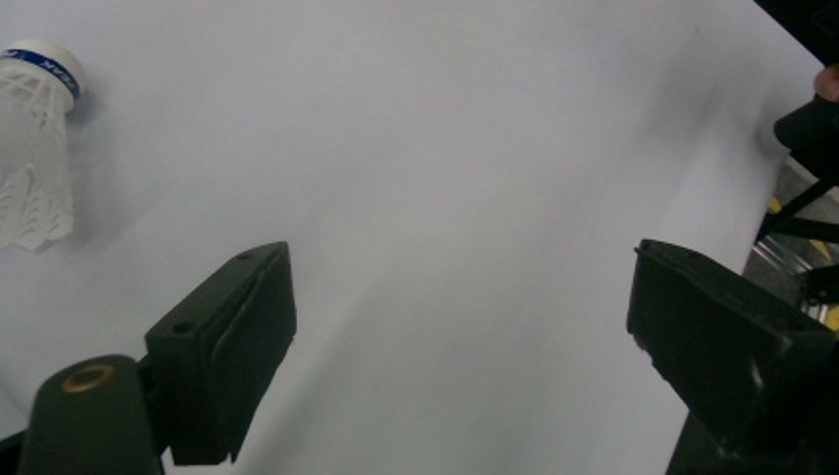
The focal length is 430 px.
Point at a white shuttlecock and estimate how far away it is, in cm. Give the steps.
Location: (32, 145)
Opposite edges: (43, 42), (43, 246)
Size in pixels = 246 - 42 = 204 px
Real size ~ 8.0 cm
Depth = focal length * real size / size in pixels = 430 * 8.0 / 204 = 16.9 cm
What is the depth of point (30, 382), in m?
0.15
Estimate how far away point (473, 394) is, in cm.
19.8
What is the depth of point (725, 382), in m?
0.06
